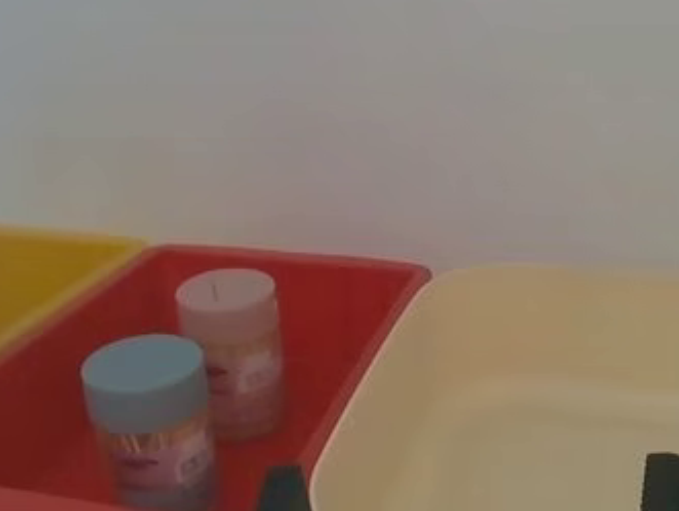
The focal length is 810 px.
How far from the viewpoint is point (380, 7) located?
0.467 metres

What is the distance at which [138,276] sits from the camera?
1.571ft

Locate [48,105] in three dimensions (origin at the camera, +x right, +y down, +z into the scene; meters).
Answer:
(-0.188, -0.097, 0.560)

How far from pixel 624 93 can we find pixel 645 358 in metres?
0.148

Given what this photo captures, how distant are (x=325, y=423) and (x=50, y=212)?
35.0 cm

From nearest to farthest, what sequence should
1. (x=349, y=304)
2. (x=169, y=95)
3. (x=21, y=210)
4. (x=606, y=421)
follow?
1. (x=606, y=421)
2. (x=349, y=304)
3. (x=169, y=95)
4. (x=21, y=210)

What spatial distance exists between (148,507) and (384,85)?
10.66 inches

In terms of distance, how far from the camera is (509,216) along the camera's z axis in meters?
0.486

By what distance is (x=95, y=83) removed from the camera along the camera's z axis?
1.781ft

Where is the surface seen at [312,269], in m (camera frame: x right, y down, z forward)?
(-0.014, 0.009, 0.467)

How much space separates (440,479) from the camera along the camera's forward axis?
0.381 metres

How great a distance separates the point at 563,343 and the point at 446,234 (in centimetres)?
10.7

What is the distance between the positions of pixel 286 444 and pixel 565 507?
144 millimetres

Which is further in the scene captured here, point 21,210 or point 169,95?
point 21,210

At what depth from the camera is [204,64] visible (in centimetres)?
51.5

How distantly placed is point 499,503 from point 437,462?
0.129ft

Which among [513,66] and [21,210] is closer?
[513,66]

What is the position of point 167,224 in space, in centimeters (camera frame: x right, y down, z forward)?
(-11.4, -2.0, 56.4)

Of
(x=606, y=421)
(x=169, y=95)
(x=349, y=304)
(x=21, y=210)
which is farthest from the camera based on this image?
(x=21, y=210)

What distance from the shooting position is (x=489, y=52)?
45.6cm

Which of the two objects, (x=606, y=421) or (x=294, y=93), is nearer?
(x=606, y=421)

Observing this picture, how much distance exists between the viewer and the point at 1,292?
550 mm

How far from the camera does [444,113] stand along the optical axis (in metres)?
0.477
